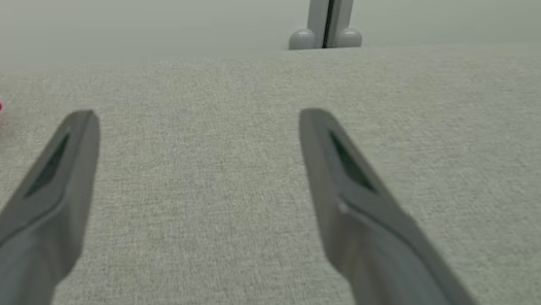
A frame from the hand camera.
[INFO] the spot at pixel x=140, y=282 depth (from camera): 22.7cm
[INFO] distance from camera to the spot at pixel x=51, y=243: 7.8cm
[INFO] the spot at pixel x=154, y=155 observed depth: 29.8cm
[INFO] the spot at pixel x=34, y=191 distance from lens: 8.1cm
